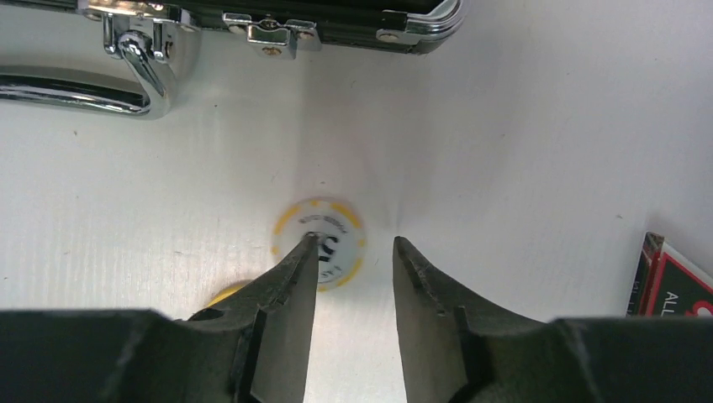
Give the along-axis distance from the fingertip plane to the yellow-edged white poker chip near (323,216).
0.013 metres
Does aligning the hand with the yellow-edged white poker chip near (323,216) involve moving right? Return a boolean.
false
